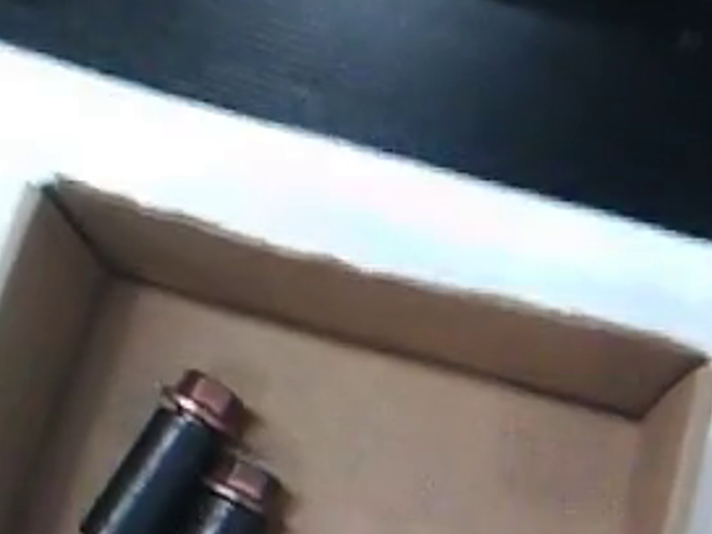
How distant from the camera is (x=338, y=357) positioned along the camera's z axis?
0.996ft

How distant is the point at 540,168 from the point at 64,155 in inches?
4.59

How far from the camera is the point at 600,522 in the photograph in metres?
0.294

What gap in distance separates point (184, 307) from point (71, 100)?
5.9 centimetres

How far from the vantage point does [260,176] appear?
1.025ft

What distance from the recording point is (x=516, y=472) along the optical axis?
29.7 centimetres

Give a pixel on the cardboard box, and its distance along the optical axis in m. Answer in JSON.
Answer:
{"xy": [370, 414], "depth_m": 0.300}

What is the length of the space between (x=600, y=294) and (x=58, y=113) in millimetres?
138

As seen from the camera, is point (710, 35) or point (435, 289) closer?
point (435, 289)

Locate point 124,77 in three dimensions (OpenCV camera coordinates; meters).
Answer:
(-0.057, -0.047, 0.319)

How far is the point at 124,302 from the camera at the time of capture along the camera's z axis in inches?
12.02

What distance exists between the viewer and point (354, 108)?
12.57 inches

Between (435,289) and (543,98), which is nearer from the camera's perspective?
(435,289)

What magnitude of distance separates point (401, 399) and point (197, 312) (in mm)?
53

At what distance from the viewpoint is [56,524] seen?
29.4 centimetres

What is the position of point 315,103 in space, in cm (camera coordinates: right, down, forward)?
(-1.0, -4.1, 31.9)

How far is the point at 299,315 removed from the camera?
0.976 feet
